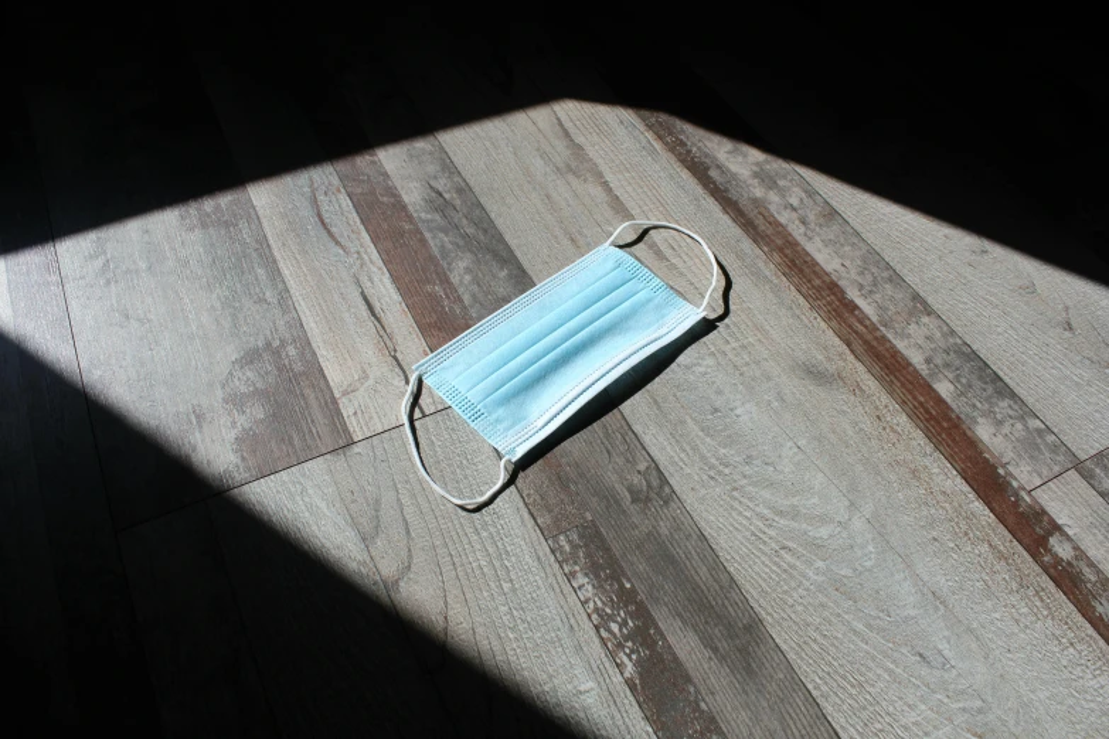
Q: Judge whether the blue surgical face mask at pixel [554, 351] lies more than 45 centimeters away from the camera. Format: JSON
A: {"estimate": true}
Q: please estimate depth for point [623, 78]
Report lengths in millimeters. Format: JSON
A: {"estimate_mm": 936}
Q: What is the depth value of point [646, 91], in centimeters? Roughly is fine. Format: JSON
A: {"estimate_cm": 93}
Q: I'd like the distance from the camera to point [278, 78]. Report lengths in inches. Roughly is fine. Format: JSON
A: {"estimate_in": 36}
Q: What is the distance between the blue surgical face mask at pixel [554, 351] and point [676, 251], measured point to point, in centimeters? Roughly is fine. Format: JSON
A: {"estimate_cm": 11}
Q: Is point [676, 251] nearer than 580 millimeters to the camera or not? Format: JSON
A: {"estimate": false}
